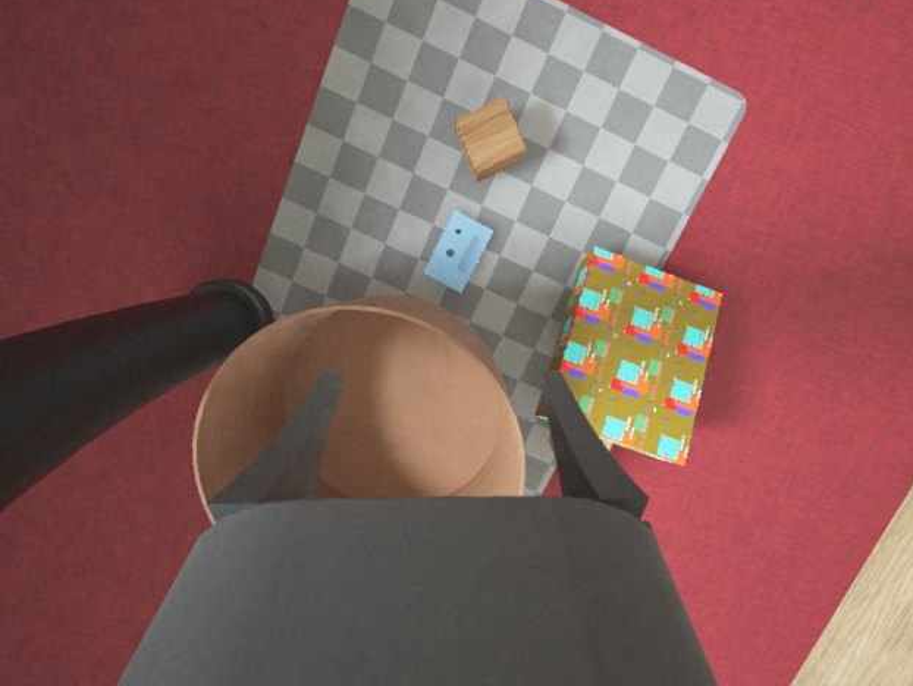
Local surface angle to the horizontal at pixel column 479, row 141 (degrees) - 0 degrees
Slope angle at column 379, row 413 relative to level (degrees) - 0 degrees
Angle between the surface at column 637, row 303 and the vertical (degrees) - 69 degrees
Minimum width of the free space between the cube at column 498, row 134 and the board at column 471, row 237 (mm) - 34 millimeters
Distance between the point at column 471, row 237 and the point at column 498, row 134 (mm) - 98 millimeters
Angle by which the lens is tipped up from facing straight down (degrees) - 12 degrees
